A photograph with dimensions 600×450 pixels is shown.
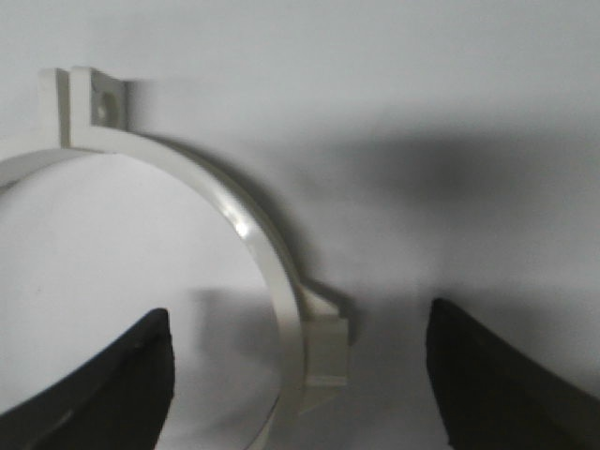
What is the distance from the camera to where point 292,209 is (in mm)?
134

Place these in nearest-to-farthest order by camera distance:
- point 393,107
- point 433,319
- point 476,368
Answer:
point 476,368 < point 433,319 < point 393,107

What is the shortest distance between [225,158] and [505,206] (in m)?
0.080

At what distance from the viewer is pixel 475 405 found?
89mm

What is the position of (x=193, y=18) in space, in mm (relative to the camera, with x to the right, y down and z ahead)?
(-29, -56, 133)

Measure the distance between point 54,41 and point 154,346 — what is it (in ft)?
0.321

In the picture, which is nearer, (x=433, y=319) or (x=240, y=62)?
(x=433, y=319)

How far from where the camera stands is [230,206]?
0.112 metres

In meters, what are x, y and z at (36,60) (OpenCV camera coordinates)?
(-0.078, -0.046, 0.139)

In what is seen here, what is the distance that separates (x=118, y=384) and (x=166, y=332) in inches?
0.93

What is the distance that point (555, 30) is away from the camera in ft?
0.414

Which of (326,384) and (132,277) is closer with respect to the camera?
(326,384)

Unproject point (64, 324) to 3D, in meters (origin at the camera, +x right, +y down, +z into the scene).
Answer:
(-0.070, 0.033, 0.141)

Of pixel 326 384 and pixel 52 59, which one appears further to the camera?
pixel 52 59

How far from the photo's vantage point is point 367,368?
0.134 meters

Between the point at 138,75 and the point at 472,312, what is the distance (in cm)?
11.8

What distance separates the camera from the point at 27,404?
7.4cm

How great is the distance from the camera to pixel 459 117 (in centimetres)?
12.9

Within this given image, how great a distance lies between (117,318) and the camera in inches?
5.50

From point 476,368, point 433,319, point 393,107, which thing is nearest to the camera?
point 476,368

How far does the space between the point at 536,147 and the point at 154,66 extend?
4.34 inches

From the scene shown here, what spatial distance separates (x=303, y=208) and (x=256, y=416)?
63 mm

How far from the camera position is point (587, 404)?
7.0cm
